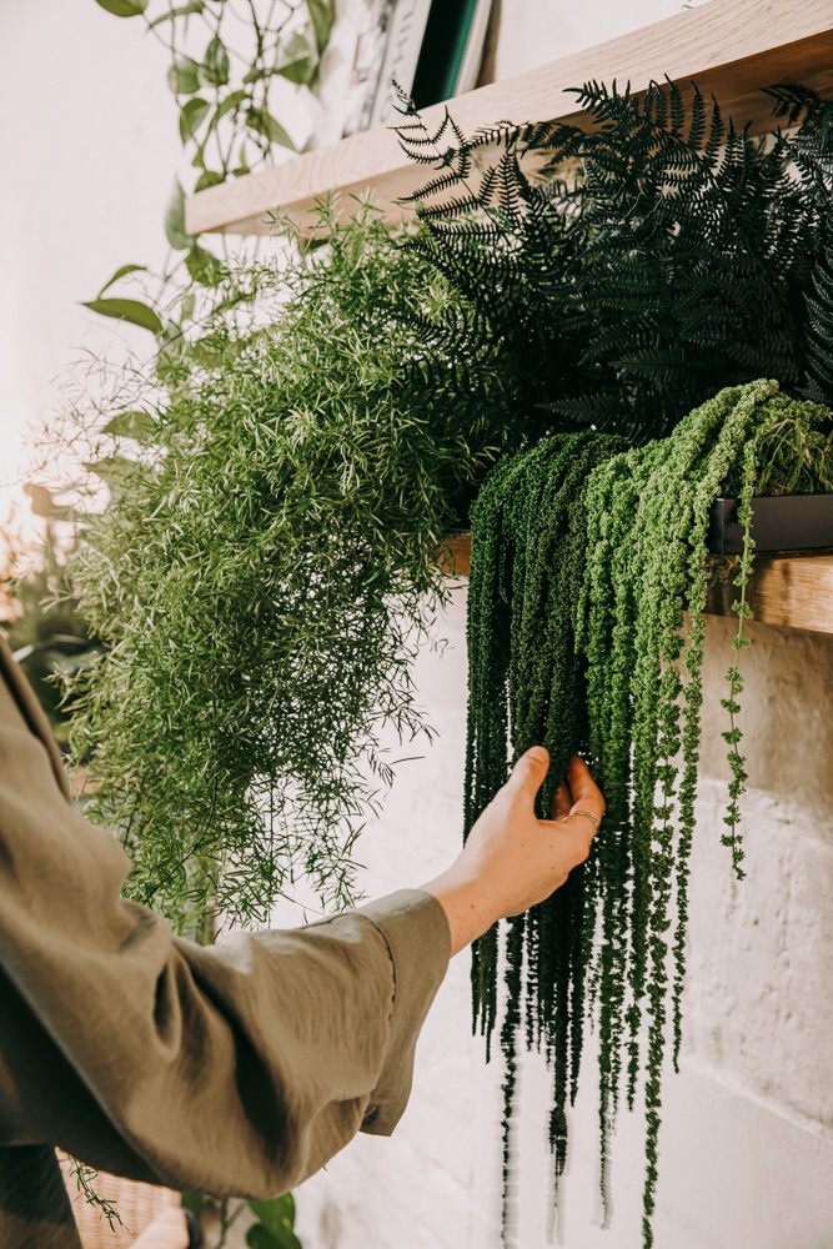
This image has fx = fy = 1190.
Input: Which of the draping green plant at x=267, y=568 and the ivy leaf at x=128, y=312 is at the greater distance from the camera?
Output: The ivy leaf.
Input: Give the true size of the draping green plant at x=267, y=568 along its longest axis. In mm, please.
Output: About 465 millimetres.
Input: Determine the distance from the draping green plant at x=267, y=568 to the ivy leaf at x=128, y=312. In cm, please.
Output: About 52.4 centimetres.
